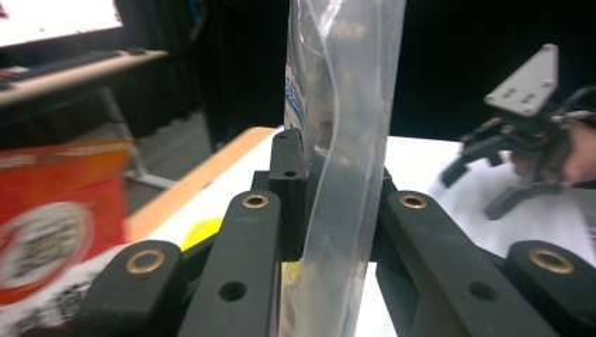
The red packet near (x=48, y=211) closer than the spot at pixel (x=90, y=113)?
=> Yes
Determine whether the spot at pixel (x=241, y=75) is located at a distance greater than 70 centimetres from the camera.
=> Yes
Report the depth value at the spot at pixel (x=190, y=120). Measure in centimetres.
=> Approximately 272.8 centimetres.
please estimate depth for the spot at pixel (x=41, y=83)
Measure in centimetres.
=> Approximately 106.2 centimetres.
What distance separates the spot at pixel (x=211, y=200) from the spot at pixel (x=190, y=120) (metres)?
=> Approximately 2.443 metres.
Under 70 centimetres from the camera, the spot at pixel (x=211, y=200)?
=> Yes
